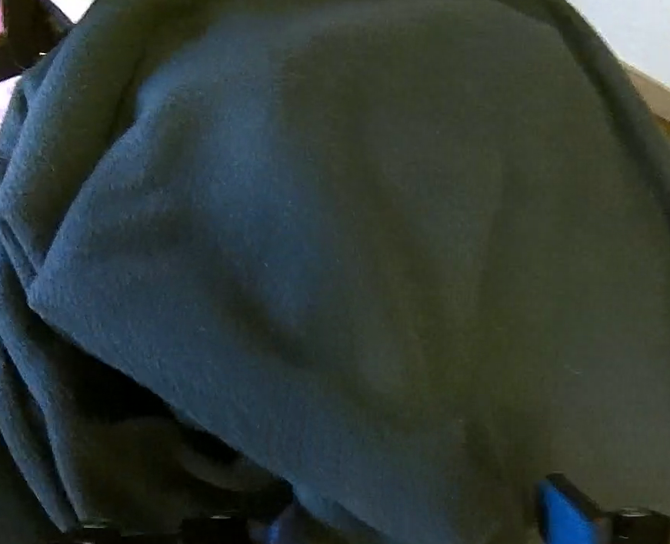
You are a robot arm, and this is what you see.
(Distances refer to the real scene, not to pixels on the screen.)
### How far are the spot at (371, 45) and the spot at (293, 449) from each other?
10.8 cm.

### Checking: how far is the spot at (371, 45) from my camera right now?
15.2 cm.

### the spot at (293, 449) or the spot at (648, 320) nearer to camera
The spot at (293, 449).

### depth from camera for the spot at (656, 533)
7.2 cm.

### Depth to the spot at (569, 251), please.
17.5 cm.

